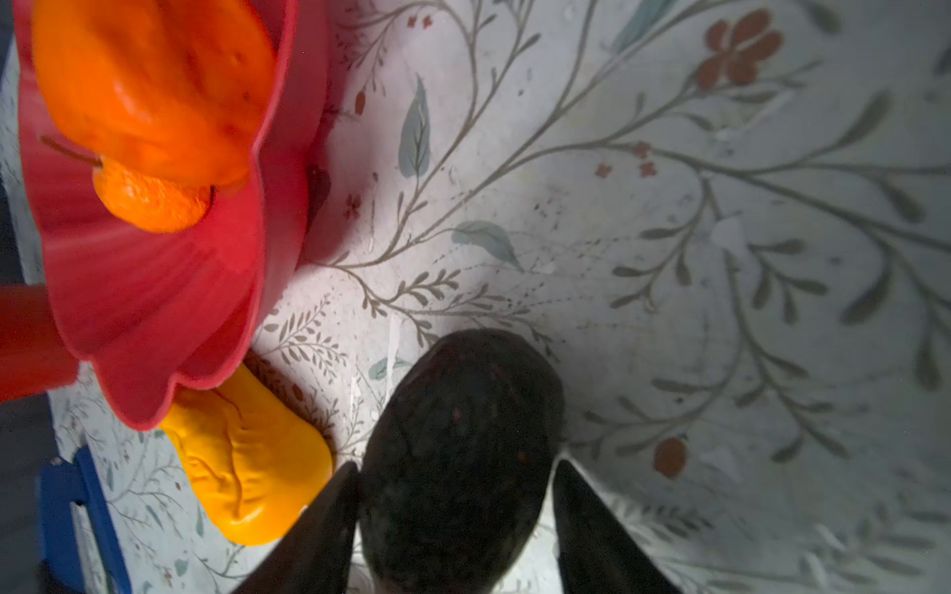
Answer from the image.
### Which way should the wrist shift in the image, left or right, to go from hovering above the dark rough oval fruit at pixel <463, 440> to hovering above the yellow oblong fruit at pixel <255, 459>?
left

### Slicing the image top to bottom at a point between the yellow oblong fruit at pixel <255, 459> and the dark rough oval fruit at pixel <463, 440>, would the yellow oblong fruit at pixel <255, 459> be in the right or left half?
left

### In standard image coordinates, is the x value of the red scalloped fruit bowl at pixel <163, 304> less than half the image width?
yes

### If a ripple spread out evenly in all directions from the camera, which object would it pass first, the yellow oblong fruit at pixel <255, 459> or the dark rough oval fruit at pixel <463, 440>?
the dark rough oval fruit

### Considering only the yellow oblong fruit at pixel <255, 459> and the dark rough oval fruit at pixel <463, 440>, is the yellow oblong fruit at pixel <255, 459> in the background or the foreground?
the background

